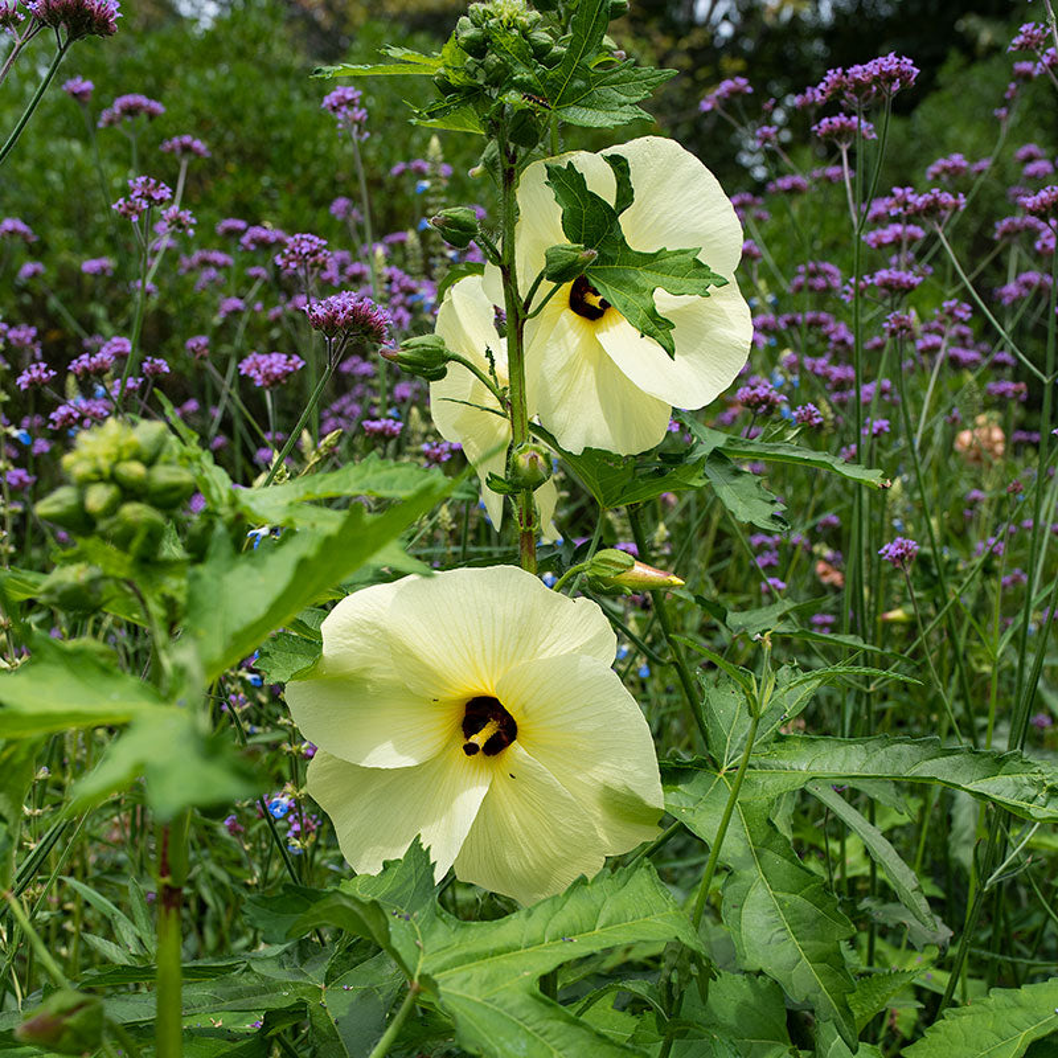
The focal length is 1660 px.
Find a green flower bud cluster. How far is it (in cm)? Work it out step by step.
Pixel: (121, 486)
Edge pixels: (50, 521), (176, 456)
Apparent size = √((176 − 50)² + (521 − 456)²) = 142 px
Actual size ≈ 4.5 cm
Depth = focal length × actual size ÷ apparent size = 1660 × 4.5 ÷ 142 = 52.6 cm
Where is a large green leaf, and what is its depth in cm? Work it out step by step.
Pixel: (771, 897)
Edge pixels: (689, 770), (856, 1037)
Apparent size = √((856 − 689)² + (1037 − 770)²) = 315 px
Actual size ≈ 12.5 cm
Depth = focal length × actual size ÷ apparent size = 1660 × 12.5 ÷ 315 = 65.9 cm
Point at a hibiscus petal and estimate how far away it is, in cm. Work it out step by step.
Pixel: (487, 630)
Edge pixels: (389, 635), (606, 619)
Apparent size = √((606 − 389)² + (635 − 619)²) = 218 px
Actual size ≈ 8.6 cm
Depth = focal length × actual size ÷ apparent size = 1660 × 8.6 ÷ 218 = 65.5 cm
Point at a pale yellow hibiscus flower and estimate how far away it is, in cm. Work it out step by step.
Pixel: (478, 730)
Edge pixels: (322, 656), (655, 820)
Apparent size = √((655 − 322)² + (820 − 656)²) = 371 px
Actual size ≈ 14.7 cm
Depth = focal length × actual size ÷ apparent size = 1660 × 14.7 ÷ 371 = 65.8 cm
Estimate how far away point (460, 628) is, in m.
0.650
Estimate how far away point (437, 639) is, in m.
0.651
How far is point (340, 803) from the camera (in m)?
0.674
